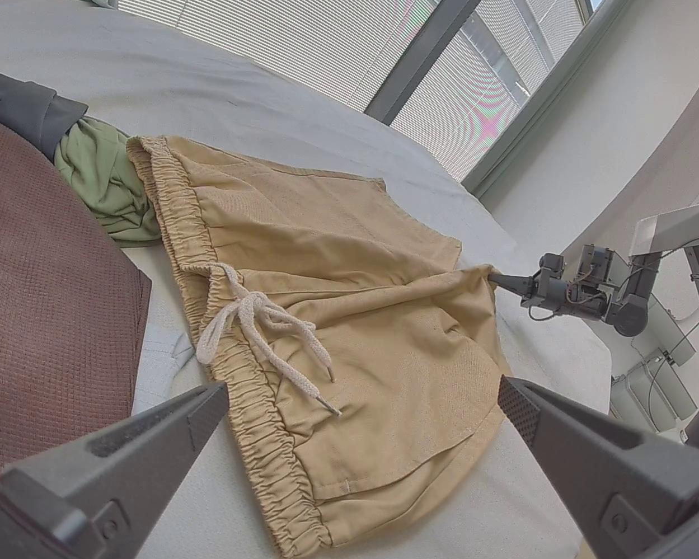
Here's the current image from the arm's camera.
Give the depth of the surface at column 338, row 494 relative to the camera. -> 15.2 cm
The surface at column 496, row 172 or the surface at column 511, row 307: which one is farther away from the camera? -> The surface at column 496, row 172
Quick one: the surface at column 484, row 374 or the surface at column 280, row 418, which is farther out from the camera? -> The surface at column 484, row 374
